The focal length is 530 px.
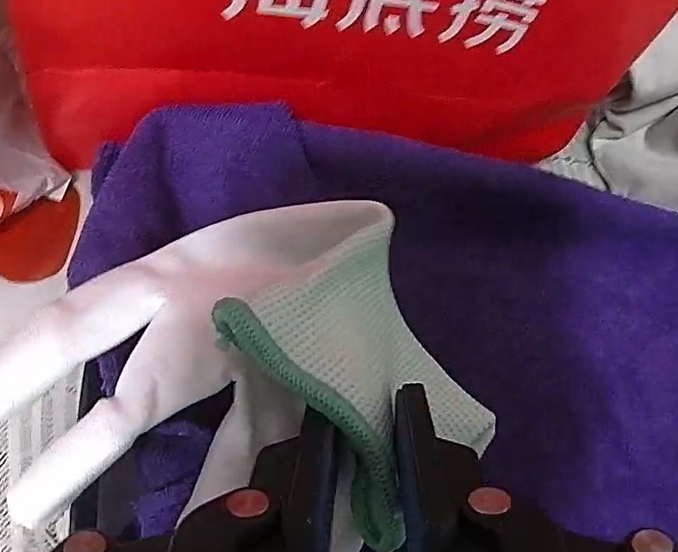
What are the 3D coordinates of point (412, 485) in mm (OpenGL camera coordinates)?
(12, -35, -83)

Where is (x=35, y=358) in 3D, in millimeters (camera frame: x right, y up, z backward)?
(-72, -20, -110)

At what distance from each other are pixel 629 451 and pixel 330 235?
0.158m

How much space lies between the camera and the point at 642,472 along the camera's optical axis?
18.8 centimetres

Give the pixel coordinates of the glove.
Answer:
[235,288]

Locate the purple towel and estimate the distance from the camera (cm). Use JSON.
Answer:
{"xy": [589, 314], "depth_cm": 21.6}

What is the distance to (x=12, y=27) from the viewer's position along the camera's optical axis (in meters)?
0.126

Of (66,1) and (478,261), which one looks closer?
(66,1)

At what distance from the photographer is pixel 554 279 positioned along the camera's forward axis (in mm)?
217

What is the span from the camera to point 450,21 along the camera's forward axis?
147mm

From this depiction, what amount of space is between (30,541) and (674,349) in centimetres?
28.2

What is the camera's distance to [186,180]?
0.530ft

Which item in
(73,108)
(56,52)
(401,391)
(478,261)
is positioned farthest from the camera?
(478,261)

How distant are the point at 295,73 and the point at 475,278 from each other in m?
0.105

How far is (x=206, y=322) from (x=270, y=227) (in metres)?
0.033

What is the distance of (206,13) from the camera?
0.134 meters

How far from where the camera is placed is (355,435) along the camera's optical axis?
10.5 centimetres

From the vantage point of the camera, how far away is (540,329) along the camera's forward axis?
20.6 centimetres

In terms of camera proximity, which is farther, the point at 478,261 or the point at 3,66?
the point at 478,261
